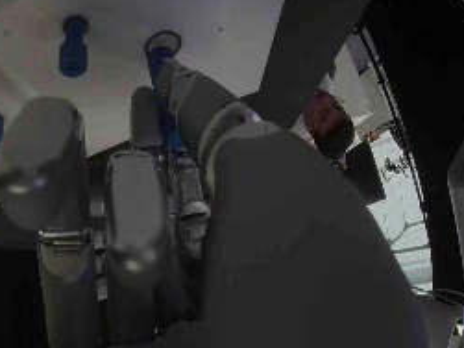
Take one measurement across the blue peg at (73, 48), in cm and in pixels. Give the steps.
Real size ~ 2.4 cm
Endpoints: (73, 15), (73, 78)
Size in pixels = 78 - 15 = 63 px
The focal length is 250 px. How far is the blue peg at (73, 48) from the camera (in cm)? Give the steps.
Distance from the camera = focal length * real size / size in pixels = 250 * 2.4 / 63 = 9.5 cm
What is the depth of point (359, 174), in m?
1.649
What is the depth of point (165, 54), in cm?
12.8
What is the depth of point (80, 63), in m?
0.093
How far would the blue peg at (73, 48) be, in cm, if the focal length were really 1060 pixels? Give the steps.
Distance from the camera = focal length * real size / size in pixels = 1060 * 2.4 / 63 = 40.4 cm
